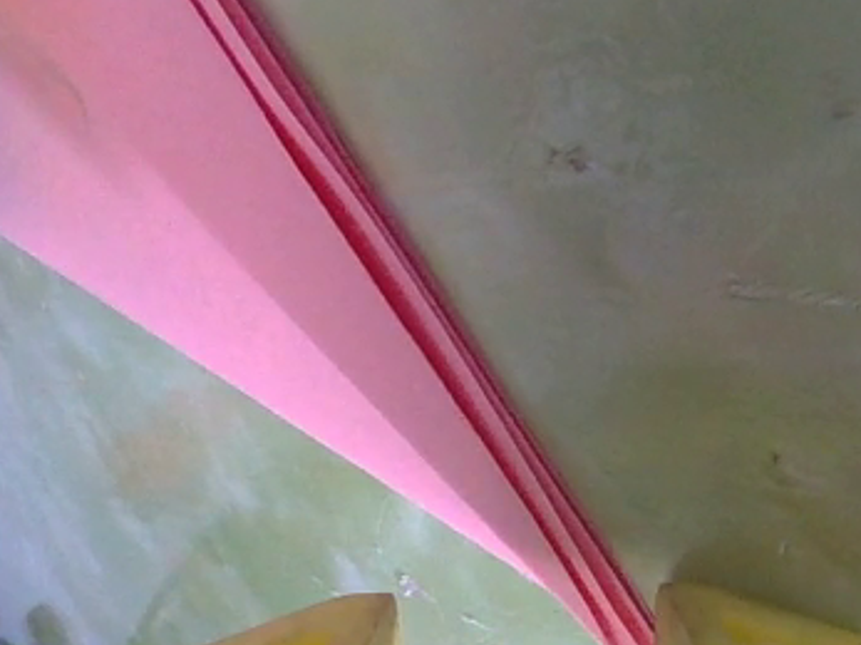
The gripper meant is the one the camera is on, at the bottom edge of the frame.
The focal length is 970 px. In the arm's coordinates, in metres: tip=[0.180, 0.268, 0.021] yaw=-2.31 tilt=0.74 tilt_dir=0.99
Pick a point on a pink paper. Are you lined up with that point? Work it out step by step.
Pink paper: at (115, 112)
Going straight down, the gripper lands at: (588, 576)
Offset right in the picture ≈ -0.075 m
Offset up in the picture ≈ 0.033 m
Picture right, in the arm's axes = (cos(yaw), sin(yaw)) = (cos(-2.31), sin(-2.31)) = (-0.674, -0.739)
Picture up, in the arm's axes = (-sin(yaw), cos(yaw)) = (0.739, -0.674)
Move = offset right × picture right + offset up × picture up = -0.075 × (-0.674, -0.739) + 0.033 × (0.739, -0.674) = (0.075, 0.033) m
Goal = tip + move = (0.180, 0.268) + (0.075, 0.033) = (0.255, 0.301) m
Length of the move = √(0.075² + 0.033²) = 0.082 m
Lined up (within 0.02 m)? 0.082 ≥ 0.02, so no
